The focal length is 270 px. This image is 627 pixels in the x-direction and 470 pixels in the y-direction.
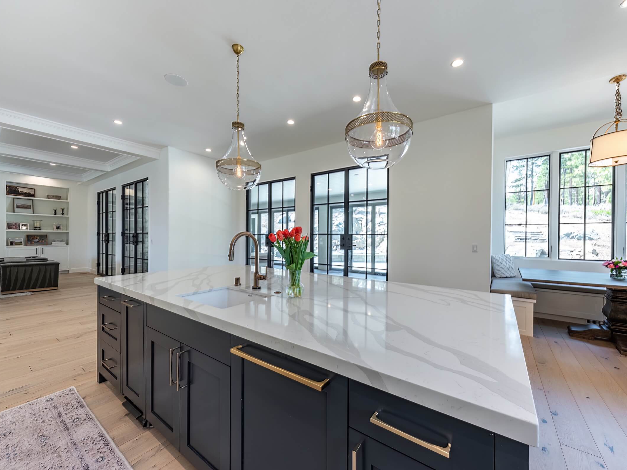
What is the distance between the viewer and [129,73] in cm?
276

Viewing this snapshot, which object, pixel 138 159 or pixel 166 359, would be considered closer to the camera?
pixel 166 359

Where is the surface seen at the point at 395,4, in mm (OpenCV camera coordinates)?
(584, -1630, 1857)

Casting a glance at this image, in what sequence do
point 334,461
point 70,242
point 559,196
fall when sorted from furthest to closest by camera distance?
point 70,242 > point 559,196 > point 334,461

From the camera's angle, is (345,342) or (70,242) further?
(70,242)

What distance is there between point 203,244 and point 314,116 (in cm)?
353

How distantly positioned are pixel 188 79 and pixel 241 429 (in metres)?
3.17

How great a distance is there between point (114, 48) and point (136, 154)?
3.08 m

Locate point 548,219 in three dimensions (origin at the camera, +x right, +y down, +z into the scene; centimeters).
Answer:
(396, -26, 434)

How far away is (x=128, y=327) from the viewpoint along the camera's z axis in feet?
5.61

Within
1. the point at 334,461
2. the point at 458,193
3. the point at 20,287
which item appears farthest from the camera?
the point at 20,287

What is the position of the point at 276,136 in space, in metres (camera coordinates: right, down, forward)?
(-0.60, -1.65, 4.49)

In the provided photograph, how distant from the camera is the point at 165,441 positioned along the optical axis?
1.60m

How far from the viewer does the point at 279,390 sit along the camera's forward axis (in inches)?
36.2

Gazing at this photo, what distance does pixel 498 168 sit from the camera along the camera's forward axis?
469 cm

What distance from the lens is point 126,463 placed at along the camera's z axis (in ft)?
4.72

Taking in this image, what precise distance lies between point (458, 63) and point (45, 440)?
4191 millimetres

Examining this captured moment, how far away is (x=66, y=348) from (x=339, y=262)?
12.1ft

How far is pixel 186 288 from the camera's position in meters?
1.67

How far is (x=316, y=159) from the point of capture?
498 centimetres

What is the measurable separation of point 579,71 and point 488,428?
3.67 metres

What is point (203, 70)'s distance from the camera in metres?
2.68
